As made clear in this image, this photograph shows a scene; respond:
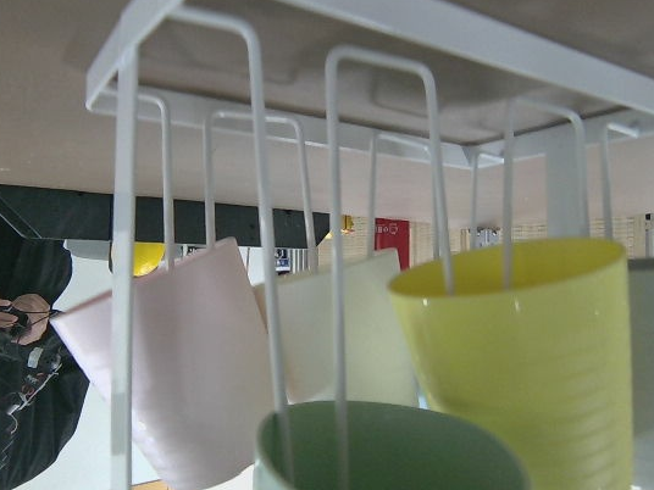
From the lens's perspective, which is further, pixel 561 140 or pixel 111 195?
pixel 111 195

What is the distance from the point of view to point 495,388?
16.0 centimetres

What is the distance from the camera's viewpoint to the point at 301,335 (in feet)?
0.767

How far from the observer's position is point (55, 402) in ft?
5.087

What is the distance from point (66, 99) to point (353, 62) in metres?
0.138

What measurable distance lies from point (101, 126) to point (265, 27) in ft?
0.533

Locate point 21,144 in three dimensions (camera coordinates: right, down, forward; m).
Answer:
(-0.191, -0.063, 0.355)

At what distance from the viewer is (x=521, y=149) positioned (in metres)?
0.323

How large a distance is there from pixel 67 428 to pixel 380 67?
5.366 feet

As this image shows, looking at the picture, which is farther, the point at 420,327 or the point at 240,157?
the point at 240,157

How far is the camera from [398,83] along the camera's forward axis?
23.9cm

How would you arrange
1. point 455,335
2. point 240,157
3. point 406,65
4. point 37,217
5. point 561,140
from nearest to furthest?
point 455,335 < point 406,65 < point 561,140 < point 240,157 < point 37,217

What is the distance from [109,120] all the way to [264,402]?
0.573ft

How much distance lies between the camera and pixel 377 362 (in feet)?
0.788

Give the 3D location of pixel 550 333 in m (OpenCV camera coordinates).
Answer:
(0.060, 0.024, 0.152)

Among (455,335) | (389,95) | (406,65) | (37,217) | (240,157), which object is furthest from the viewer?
(37,217)

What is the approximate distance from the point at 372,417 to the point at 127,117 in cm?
12.1

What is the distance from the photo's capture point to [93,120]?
297 millimetres

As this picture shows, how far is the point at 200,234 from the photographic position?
2.055ft

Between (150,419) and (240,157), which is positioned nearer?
(150,419)

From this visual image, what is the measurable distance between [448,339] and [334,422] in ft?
0.147

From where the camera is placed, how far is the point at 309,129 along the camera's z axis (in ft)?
0.941

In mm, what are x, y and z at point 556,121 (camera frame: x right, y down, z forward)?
(120, -65, 293)
